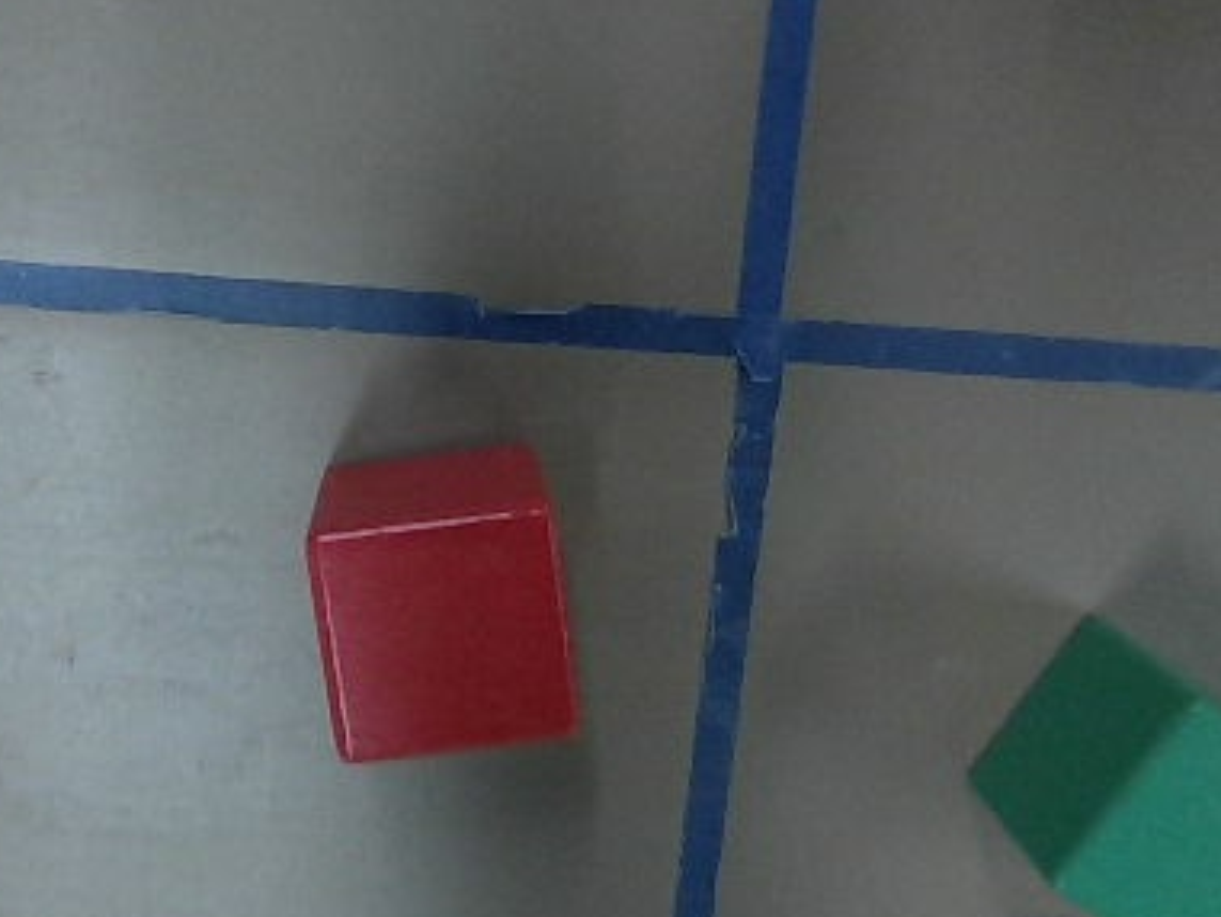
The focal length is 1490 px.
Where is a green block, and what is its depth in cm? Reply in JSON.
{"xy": [1177, 825], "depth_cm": 29.6}
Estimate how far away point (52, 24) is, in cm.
30.7
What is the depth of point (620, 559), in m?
0.336
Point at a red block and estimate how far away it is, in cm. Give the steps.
Location: (431, 553)
Opposite edges: (319, 618), (563, 587)
Apparent size = √((563 - 319)² + (618 - 587)²) = 246 px
Real size ≈ 4.7 cm
Distance from the camera = focal length · real size / apparent size = 1490 · 4.7 / 246 = 28.5 cm
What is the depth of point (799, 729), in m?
0.346
